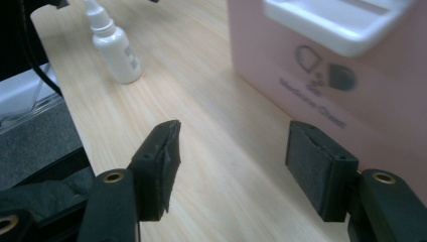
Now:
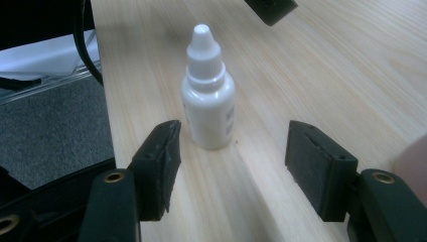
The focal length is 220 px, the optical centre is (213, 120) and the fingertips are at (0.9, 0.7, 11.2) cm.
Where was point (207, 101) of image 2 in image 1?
[109, 41]
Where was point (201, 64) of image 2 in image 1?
[95, 18]
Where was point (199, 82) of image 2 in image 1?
[98, 29]
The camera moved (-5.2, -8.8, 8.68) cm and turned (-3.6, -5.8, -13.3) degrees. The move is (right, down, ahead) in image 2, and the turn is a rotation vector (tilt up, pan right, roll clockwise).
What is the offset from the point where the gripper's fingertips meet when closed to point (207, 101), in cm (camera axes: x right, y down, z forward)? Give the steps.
Same point in image 1: (109, 41)
Lens distortion: small
Without the rotation = (109, 41) rotated by (3.6, 5.8, 13.3) degrees = (154, 9)
Shift in y = 9 - 101 = -92 px
Pixels from centre = 9 - 120 = -111 px
Depth = (focal length · move down - pixels from centre · move ahead) / shift = (220 · (-8.8) - (-111) · 8.68) / (-92) = (-1936 - (-963.48)) / (-92) = -972.52 / (-92) = 10.6 cm
Right of the camera = (x - centre x) · depth / focal length = (207 - 213) · 10.6 / 220 = -0.3 cm
Down from the camera = (y - centre y) · depth / focal length = (101 - 120) · 10.6 / 220 = -0.9 cm
Offset = (right, down, depth) - fingertips = (-0.3, -0.9, 10.6) - (0.9, 0.7, 11.2) = (-1.2, -1.6, -0.6) cm
Between the fingers? maybe
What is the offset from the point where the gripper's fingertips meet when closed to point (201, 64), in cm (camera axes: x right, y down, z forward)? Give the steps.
Same point in image 1: (95, 18)
Lens distortion: small
Without the rotation = (95, 18) rotated by (3.6, 5.8, 13.3) degrees = (146, -16)
Shift in y = -16 - 64 = -80 px
Pixels from centre = -16 - 120 = -136 px
Depth = (focal length · move down - pixels from centre · move ahead) / shift = (220 · (-8.8) - (-136) · 8.68) / (-80) = (-1936 - (-1180.48)) / (-80) = -755.52 / (-80) = 9.4 cm
Right of the camera = (x - centre x) · depth / focal length = (201 - 213) · 9.4 / 220 = -0.5 cm
Down from the camera = (y - centre y) · depth / focal length = (64 - 120) · 9.4 / 220 = -2.4 cm
Offset = (right, down, depth) - fingertips = (-0.5, -2.4, 9.4) - (0.9, 0.7, 11.2) = (-1.4, -3.1, -1.8) cm
Between the fingers? no
